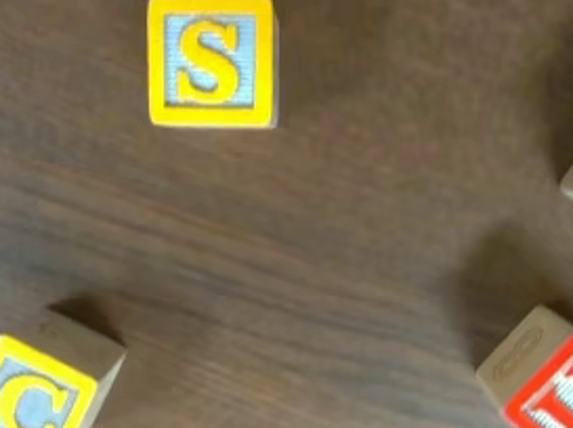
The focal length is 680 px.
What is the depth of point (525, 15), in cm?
19.0
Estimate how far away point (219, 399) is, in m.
0.212
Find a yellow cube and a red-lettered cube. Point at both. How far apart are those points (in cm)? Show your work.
Yellow cube: at (210, 30), depth: about 16.2 cm
Red-lettered cube: at (569, 397), depth: about 17.8 cm
Gap across the image: about 12.9 cm
Depth gap = 17.8 - 16.2 = 1.6 cm
Total distance = sqrt(gap across the image^2 + depth gap^2) = sqrt(12.9^2 + 1.6^2) = 13.0 cm
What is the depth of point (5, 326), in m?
0.209
